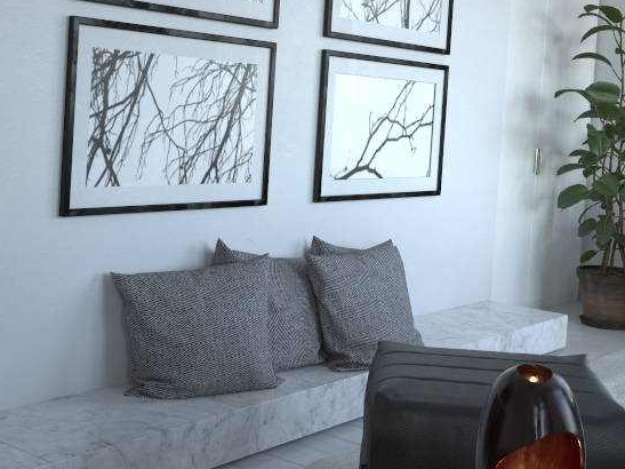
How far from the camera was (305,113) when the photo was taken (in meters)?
3.39

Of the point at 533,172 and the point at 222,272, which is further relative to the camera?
the point at 533,172

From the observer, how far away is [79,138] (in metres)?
2.67

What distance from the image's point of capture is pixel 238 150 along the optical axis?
3137mm

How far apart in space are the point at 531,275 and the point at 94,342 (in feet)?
9.19

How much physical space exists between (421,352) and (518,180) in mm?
2472

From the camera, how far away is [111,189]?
2.78m

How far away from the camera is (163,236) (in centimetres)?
297

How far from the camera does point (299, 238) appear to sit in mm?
3449

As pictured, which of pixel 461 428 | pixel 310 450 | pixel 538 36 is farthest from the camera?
pixel 538 36

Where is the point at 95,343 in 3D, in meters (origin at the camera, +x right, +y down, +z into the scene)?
(-0.59, 0.29, 2.83)

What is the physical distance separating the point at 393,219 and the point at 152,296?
131 centimetres

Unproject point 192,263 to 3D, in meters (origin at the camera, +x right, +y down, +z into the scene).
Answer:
(-0.36, 0.09, 3.07)

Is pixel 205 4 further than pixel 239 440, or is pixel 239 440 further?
pixel 205 4

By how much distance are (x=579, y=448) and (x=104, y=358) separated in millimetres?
1725

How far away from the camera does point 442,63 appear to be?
158 inches

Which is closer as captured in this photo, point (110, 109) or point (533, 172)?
point (110, 109)

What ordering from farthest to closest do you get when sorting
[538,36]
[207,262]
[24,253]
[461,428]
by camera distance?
[538,36] → [207,262] → [24,253] → [461,428]

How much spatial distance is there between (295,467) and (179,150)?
94 centimetres

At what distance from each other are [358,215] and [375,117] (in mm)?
364

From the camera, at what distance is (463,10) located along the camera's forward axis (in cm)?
408

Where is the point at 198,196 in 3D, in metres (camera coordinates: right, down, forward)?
(-0.34, -0.12, 3.03)

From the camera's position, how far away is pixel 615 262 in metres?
5.37
